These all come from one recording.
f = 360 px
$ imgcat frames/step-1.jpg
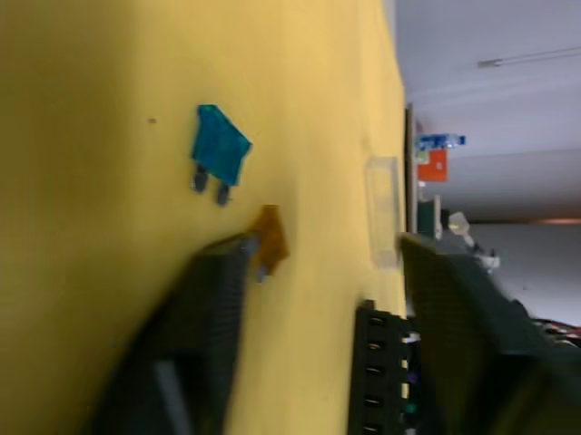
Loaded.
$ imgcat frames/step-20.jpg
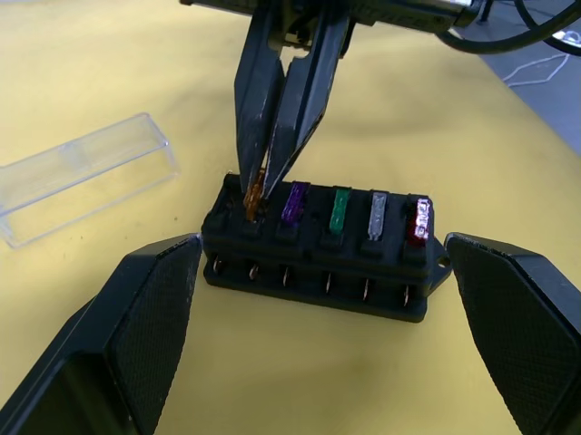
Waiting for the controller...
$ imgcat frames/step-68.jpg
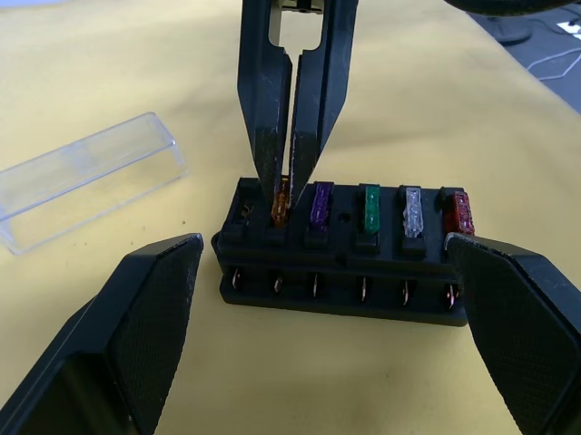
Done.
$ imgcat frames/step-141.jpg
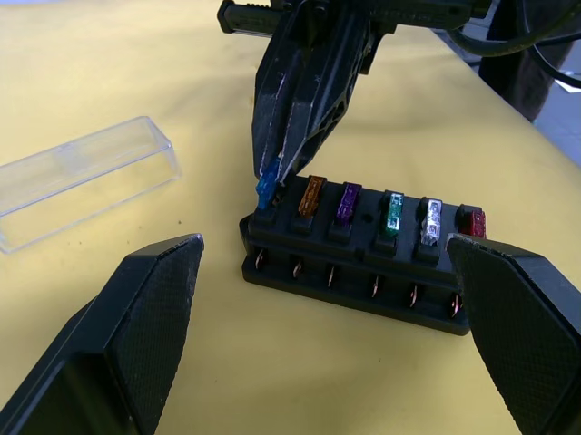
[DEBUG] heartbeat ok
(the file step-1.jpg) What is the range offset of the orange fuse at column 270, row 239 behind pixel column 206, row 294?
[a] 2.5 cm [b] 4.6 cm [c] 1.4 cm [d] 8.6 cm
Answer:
b
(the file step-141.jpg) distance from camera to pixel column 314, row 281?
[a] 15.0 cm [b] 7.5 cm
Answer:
a
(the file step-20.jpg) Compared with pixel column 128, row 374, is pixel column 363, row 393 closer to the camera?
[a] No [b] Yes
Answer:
a
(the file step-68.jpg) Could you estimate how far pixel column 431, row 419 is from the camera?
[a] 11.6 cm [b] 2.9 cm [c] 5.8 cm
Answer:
a
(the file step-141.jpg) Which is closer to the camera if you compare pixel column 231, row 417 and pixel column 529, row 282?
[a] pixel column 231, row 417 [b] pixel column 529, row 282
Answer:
b
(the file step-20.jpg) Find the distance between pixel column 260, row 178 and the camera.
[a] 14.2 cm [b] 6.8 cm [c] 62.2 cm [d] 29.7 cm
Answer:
a
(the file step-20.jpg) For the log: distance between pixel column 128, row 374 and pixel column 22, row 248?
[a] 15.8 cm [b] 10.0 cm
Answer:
a
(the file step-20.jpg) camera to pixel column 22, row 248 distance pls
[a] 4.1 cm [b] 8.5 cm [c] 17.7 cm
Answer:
c
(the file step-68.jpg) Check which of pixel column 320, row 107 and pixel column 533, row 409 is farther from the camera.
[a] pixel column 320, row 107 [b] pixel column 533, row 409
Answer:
a
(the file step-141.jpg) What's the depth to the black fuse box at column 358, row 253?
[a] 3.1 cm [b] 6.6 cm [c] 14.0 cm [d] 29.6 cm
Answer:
c
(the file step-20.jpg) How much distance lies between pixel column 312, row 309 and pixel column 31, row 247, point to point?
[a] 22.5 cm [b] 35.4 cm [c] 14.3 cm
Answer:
c
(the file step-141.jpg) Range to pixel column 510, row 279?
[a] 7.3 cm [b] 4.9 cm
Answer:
a
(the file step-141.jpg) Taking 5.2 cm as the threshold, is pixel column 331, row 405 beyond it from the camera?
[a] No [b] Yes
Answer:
b
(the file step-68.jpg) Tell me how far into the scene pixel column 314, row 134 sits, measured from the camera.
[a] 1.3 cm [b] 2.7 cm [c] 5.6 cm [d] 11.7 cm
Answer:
d
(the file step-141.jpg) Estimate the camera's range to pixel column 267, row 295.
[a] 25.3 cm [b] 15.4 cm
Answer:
b
